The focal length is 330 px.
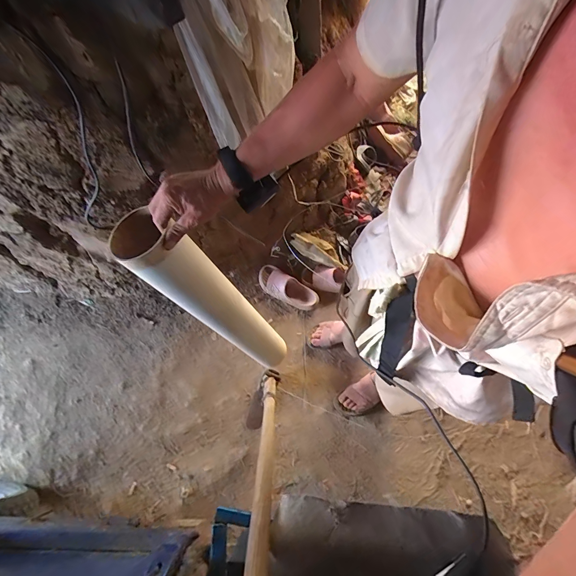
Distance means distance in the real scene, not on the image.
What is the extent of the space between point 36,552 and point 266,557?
50.0cm

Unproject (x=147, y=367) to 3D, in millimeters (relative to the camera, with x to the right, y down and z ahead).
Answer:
(-541, 307, 1275)

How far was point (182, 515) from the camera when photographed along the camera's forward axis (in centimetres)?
113.6

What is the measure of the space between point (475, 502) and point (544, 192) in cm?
131.2

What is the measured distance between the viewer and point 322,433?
1.22 meters

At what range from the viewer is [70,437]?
1.18 m

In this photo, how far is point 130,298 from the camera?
1.34 meters

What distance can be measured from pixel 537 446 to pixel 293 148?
1.40 meters

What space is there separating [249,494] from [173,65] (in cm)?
128.6

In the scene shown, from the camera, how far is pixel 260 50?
755 millimetres

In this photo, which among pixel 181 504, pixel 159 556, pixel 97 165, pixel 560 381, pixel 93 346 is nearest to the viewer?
pixel 560 381

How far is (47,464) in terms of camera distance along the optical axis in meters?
1.16

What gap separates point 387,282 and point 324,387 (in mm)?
920

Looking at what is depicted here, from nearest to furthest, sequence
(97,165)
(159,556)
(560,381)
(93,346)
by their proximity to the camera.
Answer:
1. (560,381)
2. (159,556)
3. (97,165)
4. (93,346)

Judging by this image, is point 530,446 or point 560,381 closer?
point 560,381

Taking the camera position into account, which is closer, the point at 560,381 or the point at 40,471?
the point at 560,381

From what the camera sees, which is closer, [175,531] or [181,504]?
[175,531]

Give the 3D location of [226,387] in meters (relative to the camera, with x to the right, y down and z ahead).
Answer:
(-0.233, 0.377, 1.262)

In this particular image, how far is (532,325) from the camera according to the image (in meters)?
0.20

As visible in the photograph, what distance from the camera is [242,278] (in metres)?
1.42

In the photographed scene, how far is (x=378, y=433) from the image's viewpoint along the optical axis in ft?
3.98

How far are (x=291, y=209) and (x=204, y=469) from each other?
3.434ft

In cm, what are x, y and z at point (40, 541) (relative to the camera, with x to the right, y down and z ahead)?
(-47.6, 48.7, 63.8)
